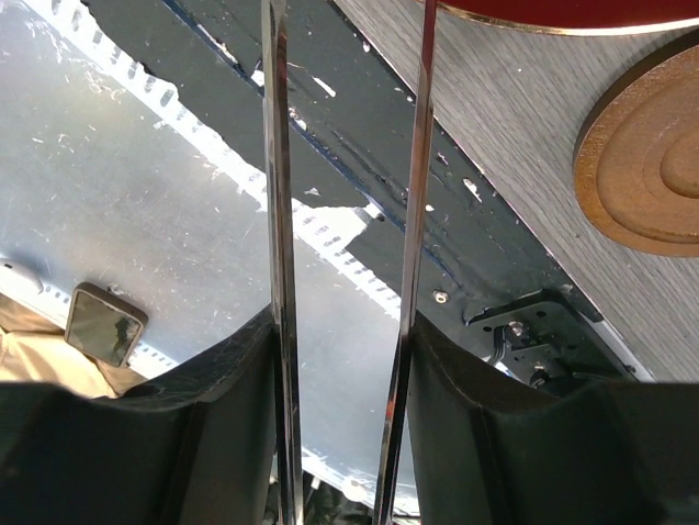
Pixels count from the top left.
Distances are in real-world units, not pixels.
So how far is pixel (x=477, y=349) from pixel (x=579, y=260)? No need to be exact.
The distance is about 12 centimeters.
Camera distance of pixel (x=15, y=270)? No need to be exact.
I'd say 46 centimeters.
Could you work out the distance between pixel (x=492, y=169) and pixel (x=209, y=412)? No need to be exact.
Around 20 centimeters.
